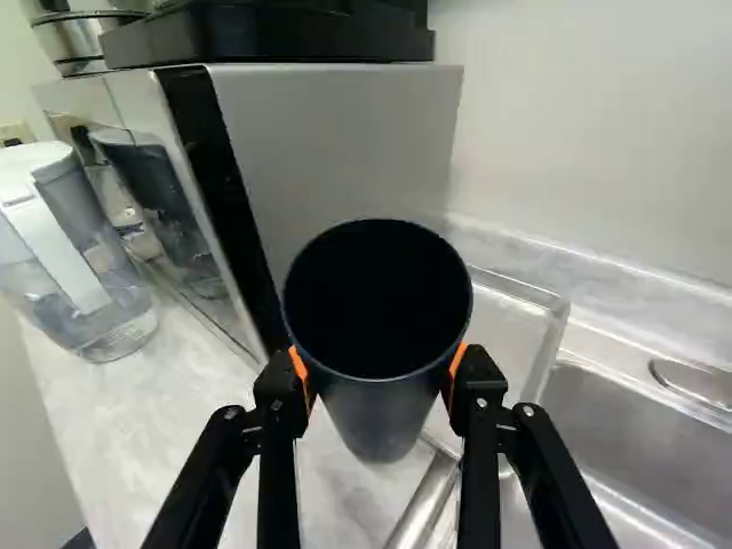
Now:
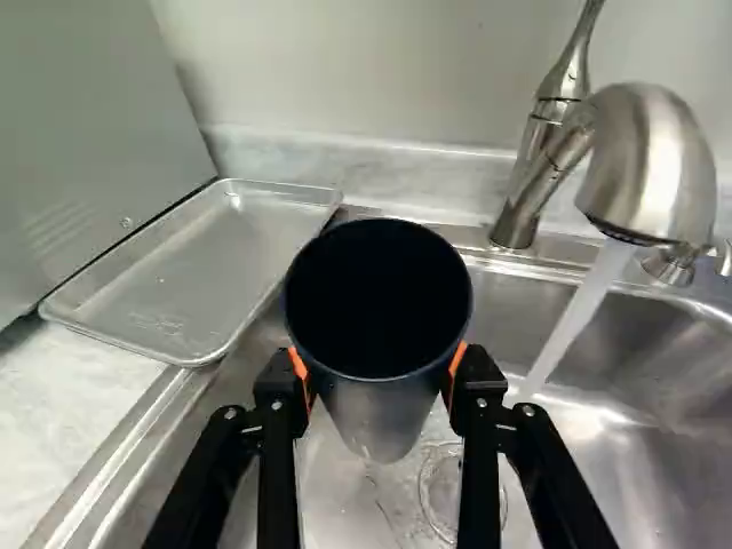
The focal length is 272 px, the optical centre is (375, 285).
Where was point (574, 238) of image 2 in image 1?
out of view
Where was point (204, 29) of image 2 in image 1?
[476, 142]
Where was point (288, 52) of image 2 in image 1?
[554, 172]
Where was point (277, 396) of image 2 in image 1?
on the gripper
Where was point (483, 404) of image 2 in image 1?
on the gripper
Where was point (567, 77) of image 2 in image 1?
out of view
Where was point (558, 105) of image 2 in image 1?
out of view
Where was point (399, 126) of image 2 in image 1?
[653, 253]
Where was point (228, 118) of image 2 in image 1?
[459, 208]
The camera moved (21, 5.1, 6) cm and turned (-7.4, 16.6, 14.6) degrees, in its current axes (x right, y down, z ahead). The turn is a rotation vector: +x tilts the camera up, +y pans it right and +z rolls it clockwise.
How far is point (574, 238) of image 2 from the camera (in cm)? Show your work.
In image 1: out of view, so can't triangulate
Depth by eye ≈ 38.3 cm
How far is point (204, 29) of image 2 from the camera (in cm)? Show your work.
In image 1: (476, 142)
Lens distortion: too large to triangulate
Depth by eye ≈ 37.1 cm
